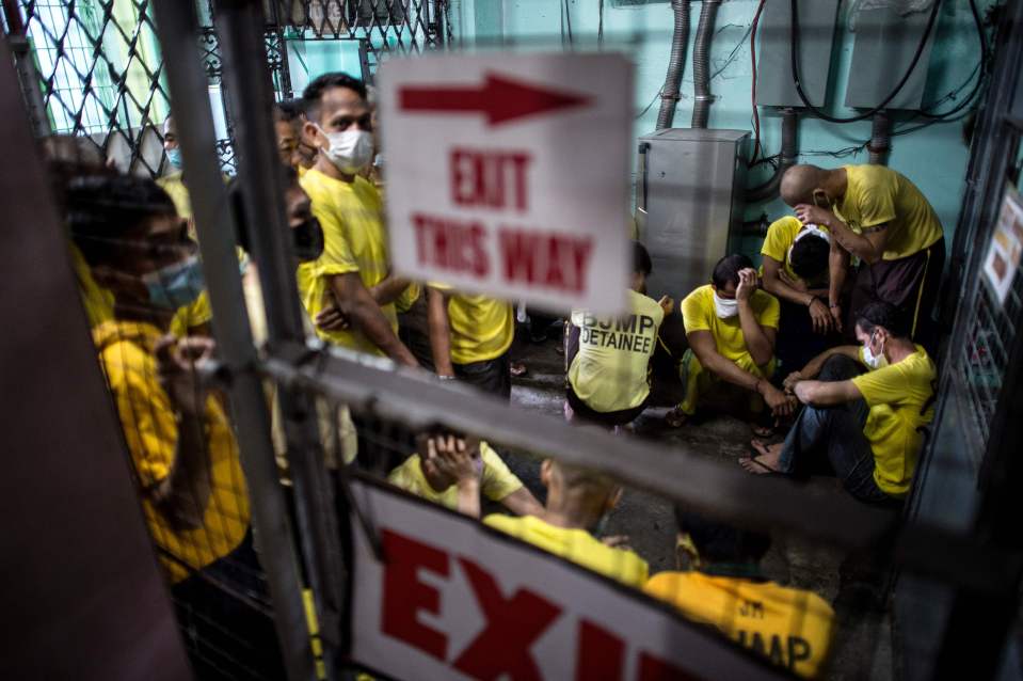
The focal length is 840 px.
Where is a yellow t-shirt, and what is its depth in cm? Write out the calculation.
Position in the image: (161, 446)
Edge pixels: (114, 320), (219, 557)
Size in the image = sqrt((219 - 114)^2 + (557 - 320)^2) = 259 px
Actual size: about 51.9 cm
Distance from the camera = focal length * actual size / size in the image = 840 * 51.9 / 259 = 168.3 cm
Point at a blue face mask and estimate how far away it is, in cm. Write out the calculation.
Position in the image: (175, 284)
Edge pixels: (149, 297), (202, 271)
Size in the image = sqrt((202 - 149)^2 + (297 - 271)^2) = 59 px
Actual size: about 11.0 cm
Distance from the camera = focal length * actual size / size in the image = 840 * 11.0 / 59 = 156.6 cm
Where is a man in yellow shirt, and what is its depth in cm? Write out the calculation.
Position in the image: (349, 227)
Edge pixels: (330, 74), (364, 351)
Size in the image = sqrt((364 - 330)^2 + (351 - 74)^2) = 279 px
Actual size: about 76.1 cm
Distance from the camera = focal length * actual size / size in the image = 840 * 76.1 / 279 = 229.1 cm
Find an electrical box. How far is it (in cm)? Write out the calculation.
Position in the image: (689, 203)
Edge pixels: (674, 297), (702, 130)
Size in the image = sqrt((702 - 674)^2 + (297 - 130)^2) = 169 px
Actual size: about 87.1 cm
Distance from the camera = focal length * actual size / size in the image = 840 * 87.1 / 169 = 432.9 cm
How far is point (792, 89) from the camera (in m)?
4.362
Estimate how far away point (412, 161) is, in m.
1.069
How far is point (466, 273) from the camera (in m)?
1.080
